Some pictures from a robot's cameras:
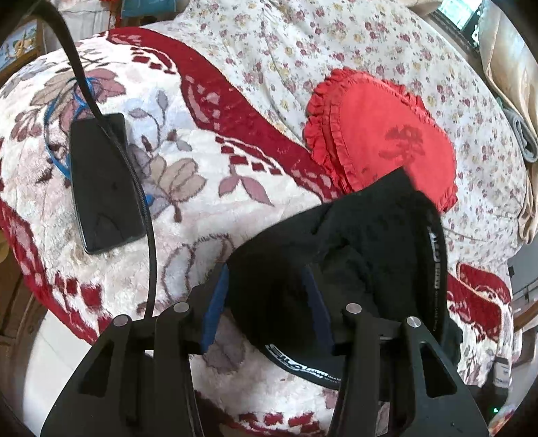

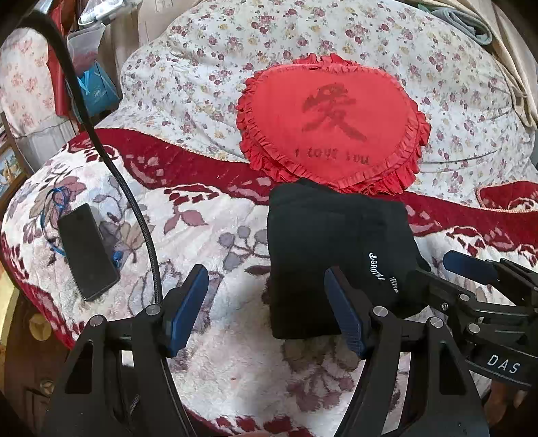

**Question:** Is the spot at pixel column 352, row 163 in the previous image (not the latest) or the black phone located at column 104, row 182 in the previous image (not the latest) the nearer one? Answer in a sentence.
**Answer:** The black phone located at column 104, row 182 in the previous image (not the latest) is closest.

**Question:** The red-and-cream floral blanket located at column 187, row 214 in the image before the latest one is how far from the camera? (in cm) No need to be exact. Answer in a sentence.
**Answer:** The camera is 22 cm from the red-and-cream floral blanket located at column 187, row 214 in the image before the latest one.

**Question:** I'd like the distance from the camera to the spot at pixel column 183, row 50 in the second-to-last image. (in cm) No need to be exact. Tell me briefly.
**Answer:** Close to 29 cm.

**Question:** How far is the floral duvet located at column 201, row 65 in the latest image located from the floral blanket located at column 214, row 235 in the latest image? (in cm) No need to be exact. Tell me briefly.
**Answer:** That's roughly 53 cm.

